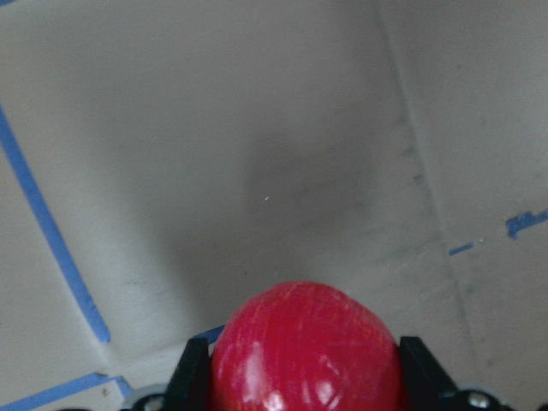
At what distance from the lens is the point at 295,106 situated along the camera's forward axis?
0.813 feet

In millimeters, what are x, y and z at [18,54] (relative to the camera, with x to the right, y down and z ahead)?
(-155, -90, 236)

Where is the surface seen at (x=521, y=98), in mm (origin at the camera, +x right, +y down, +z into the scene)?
(155, -68, 252)

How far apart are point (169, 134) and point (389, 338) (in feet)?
0.576

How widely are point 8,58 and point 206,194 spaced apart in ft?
0.467

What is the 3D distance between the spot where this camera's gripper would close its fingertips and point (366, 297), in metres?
0.123

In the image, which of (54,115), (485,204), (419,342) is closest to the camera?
(419,342)

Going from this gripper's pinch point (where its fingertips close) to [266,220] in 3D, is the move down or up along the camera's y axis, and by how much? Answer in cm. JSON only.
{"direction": "up", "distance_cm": 4.8}

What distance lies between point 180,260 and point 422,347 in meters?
0.173

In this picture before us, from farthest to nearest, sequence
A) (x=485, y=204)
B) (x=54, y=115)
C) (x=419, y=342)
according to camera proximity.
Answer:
(x=485, y=204) > (x=54, y=115) > (x=419, y=342)

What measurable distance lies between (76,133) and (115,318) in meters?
0.126

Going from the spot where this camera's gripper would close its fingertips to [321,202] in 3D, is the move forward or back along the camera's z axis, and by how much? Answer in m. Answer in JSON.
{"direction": "forward", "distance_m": 0.099}

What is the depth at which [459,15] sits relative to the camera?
0.793 ft

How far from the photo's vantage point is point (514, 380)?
29.0cm

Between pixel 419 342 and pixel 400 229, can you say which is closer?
pixel 419 342

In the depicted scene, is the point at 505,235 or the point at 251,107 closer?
the point at 251,107

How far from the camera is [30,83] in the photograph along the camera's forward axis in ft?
0.784

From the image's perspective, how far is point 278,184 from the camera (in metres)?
0.256

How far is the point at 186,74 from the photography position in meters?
0.242

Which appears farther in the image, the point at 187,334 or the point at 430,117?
the point at 187,334

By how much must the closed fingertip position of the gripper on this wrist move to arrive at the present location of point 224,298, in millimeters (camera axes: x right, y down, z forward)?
(-48, 5, 109)

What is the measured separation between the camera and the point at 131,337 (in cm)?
27.3

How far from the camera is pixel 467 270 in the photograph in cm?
27.2

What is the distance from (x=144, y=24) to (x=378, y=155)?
164 millimetres

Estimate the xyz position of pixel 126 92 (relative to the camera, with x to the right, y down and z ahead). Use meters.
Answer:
(-0.093, -0.069, 0.242)

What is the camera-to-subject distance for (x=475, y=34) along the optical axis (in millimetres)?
244

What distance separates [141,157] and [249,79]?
0.275 ft
